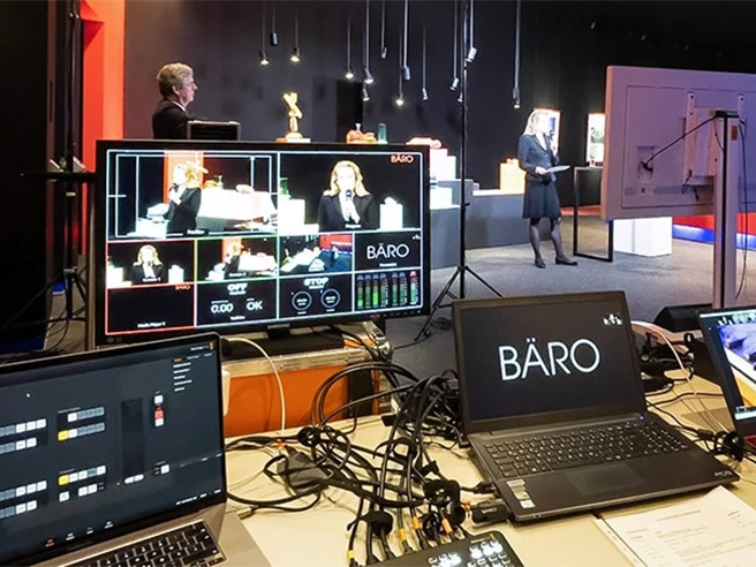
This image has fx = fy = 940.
Q: Which item takes up more length in the real world, the black laptop @ <566, 408> or the laptop keyboard @ <584, 447>? Tell me briefly.
A: The black laptop, at its longest.
Q: How broad is the black laptop @ <566, 408>? Tell me briefly.
A: Somewhere near 33 cm.
Q: the depth at the black laptop @ <566, 408>? Tell me briefly.
A: Estimated at 155 cm.
